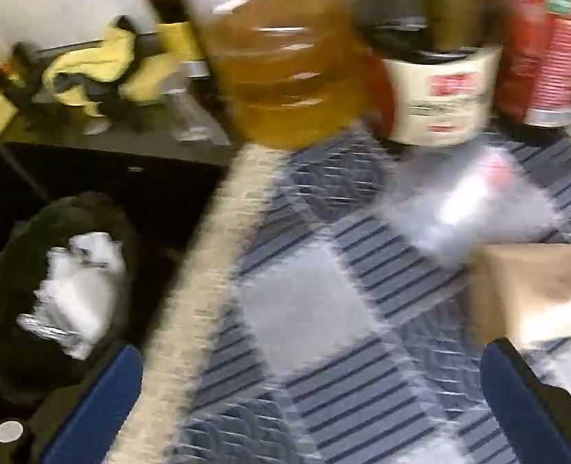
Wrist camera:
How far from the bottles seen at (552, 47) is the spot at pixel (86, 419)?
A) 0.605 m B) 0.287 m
B) 0.287 m
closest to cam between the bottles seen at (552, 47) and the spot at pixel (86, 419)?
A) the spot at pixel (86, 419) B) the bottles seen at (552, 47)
A) the spot at pixel (86, 419)
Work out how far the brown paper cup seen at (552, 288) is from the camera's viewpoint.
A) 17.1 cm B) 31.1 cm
A) 17.1 cm
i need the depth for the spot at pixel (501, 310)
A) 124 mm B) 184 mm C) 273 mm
B) 184 mm
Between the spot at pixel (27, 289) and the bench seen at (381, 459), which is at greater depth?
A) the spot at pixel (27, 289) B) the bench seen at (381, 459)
A) the spot at pixel (27, 289)
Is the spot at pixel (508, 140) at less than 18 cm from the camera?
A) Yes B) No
B) No
